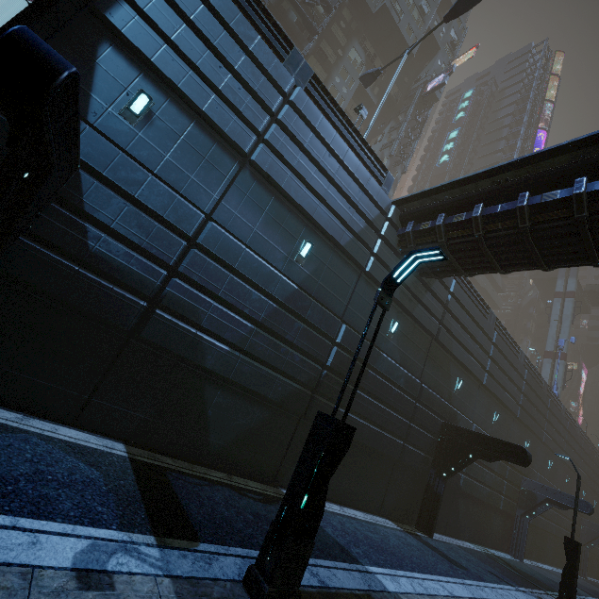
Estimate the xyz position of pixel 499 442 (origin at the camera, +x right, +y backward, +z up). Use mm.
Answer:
(8696, -13136, -6245)

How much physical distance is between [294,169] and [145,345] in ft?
23.4

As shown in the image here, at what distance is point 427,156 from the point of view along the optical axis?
59.2 metres

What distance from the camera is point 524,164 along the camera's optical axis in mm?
9679

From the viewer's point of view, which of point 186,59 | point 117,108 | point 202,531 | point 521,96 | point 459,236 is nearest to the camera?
point 202,531

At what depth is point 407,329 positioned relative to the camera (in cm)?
1400

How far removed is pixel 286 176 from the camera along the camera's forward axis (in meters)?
9.91

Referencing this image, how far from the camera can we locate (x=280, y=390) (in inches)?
379

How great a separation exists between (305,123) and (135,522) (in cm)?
1157

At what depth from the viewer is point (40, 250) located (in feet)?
20.5

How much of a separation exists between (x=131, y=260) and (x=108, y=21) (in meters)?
5.60

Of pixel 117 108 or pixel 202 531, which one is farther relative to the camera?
pixel 117 108

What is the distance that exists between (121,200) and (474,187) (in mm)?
11569

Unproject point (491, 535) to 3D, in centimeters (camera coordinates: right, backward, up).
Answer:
(1200, -1882, -1472)

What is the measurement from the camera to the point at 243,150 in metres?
9.02

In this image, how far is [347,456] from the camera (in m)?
11.6

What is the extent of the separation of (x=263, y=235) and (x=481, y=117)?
207 feet

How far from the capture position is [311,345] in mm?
10404

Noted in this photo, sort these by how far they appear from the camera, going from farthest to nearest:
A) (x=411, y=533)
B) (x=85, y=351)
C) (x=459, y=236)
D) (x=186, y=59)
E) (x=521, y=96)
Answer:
(x=521, y=96) → (x=411, y=533) → (x=459, y=236) → (x=186, y=59) → (x=85, y=351)

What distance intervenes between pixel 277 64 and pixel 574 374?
309 feet

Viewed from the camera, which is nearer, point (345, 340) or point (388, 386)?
point (345, 340)

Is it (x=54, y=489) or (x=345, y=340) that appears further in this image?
(x=345, y=340)

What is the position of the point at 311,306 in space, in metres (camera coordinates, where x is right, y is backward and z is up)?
(0.42, -10.44, -0.23)
